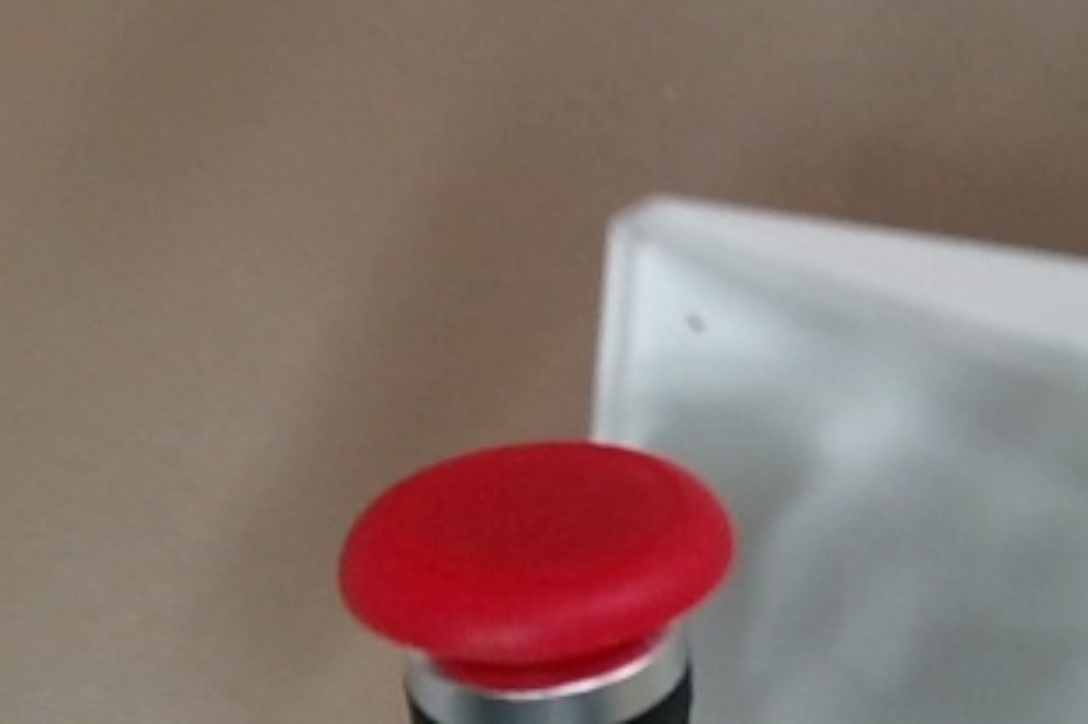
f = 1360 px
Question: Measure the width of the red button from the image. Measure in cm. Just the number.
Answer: 3.8

